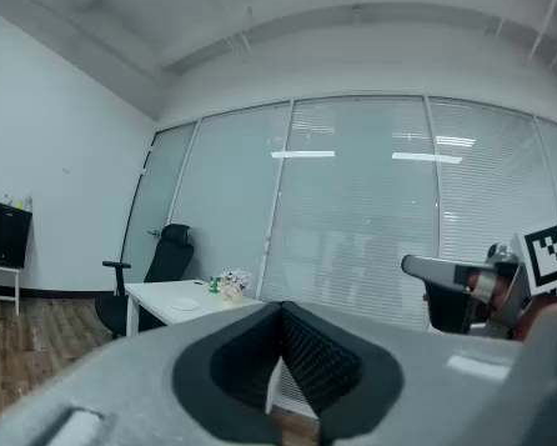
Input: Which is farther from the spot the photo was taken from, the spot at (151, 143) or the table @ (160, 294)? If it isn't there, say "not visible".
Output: the spot at (151, 143)
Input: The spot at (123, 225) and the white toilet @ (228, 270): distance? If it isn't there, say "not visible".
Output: not visible
